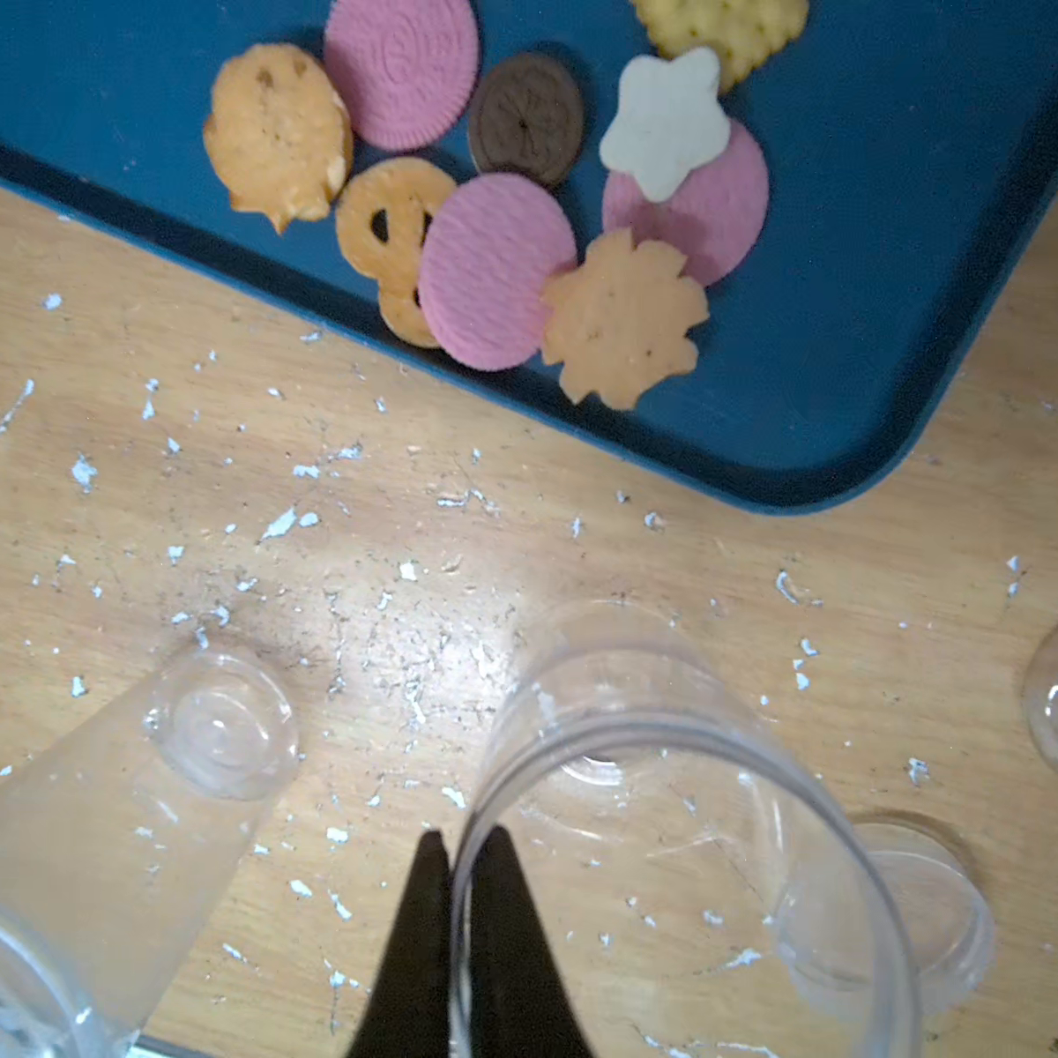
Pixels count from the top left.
(1) Can you tell how far the orange cookie seen at (275, 134) is from the camera?
Solution: 16.0 cm.
(2) The orange cookie seen at (275, 134) — how wide is it in reality?
Solution: 4.0 cm.
(3) How far is the blue tray from me, looking through this camera?
Solution: 15.1 cm.
